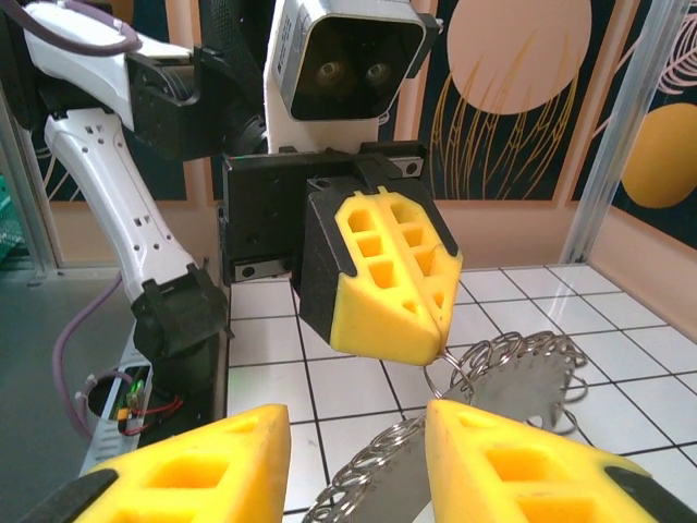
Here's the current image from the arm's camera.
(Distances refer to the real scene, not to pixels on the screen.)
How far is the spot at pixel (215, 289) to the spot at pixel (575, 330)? Close to 54.6 cm.
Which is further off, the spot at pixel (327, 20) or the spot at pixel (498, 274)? The spot at pixel (498, 274) sits farther back.
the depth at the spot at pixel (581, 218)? About 89.2 cm.
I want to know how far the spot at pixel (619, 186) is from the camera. It's 83.7 cm away.
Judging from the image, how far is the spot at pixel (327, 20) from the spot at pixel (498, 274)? It's about 74.5 cm.
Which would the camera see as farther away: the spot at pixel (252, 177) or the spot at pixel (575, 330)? The spot at pixel (575, 330) is the more distant one.
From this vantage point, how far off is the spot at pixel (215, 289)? The depth is 45.9 cm.
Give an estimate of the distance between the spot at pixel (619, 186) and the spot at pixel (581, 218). approx 9.1 cm
